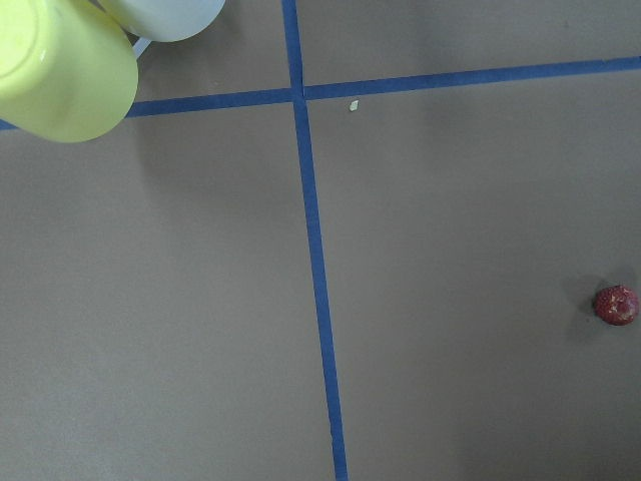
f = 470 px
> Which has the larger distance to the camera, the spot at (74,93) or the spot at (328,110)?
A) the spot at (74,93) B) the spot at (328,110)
B)
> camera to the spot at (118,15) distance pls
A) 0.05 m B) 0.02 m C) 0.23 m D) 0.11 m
C)
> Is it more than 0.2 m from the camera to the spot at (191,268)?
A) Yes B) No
A)
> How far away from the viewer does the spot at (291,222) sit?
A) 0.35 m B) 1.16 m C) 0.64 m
A)
